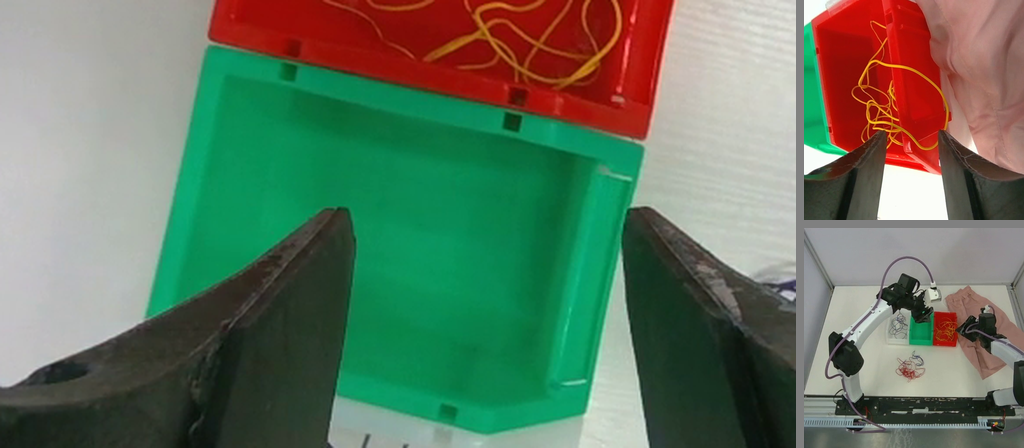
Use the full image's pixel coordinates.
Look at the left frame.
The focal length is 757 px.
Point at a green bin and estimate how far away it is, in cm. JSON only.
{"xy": [201, 175], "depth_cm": 29.3}
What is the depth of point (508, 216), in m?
0.361
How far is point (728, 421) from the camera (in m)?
0.082
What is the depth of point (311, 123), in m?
0.365
